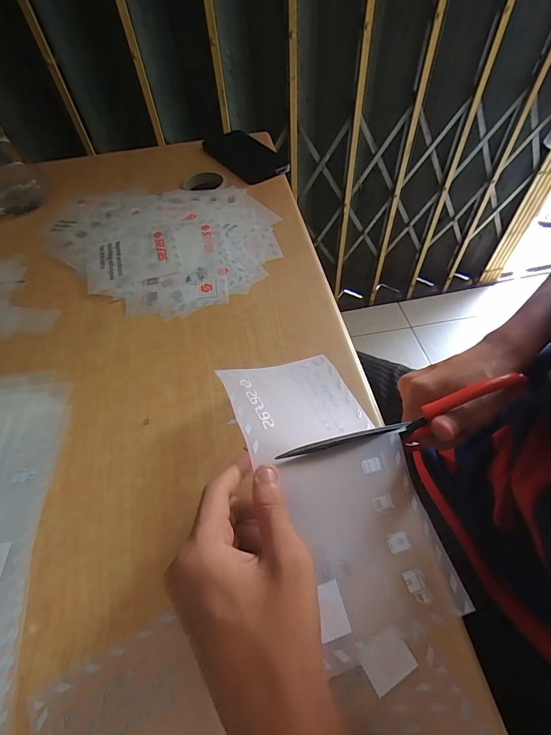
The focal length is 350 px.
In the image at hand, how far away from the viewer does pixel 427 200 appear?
1.079 metres

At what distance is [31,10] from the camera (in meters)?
0.576

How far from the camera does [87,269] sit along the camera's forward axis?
40.1 centimetres

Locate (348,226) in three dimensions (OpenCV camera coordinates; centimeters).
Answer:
(23.6, -45.8, 112.4)

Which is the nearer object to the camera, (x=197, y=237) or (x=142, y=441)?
(x=142, y=441)

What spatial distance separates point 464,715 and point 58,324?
438mm

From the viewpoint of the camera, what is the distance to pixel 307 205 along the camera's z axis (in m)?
1.006

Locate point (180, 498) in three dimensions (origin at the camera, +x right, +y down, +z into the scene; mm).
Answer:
(-70, 96, 255)

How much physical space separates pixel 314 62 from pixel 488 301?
1049mm

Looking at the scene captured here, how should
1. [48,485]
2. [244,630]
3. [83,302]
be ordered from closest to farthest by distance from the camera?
[244,630]
[48,485]
[83,302]

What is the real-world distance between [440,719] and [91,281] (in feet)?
1.505

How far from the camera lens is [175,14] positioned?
2.171 ft

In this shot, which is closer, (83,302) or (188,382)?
(188,382)

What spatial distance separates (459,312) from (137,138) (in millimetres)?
1229

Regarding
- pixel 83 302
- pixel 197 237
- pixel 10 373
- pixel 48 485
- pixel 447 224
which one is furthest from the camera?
pixel 447 224

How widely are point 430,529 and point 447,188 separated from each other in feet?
3.725

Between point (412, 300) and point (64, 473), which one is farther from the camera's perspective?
point (412, 300)

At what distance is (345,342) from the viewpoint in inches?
13.21

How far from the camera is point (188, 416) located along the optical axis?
0.295m

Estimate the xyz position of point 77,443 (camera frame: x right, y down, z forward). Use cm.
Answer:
(-16.2, 6.2, 28.3)

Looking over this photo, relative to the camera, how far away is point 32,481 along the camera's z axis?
264 millimetres

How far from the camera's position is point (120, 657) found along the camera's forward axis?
0.204 m

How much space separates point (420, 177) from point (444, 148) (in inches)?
3.50
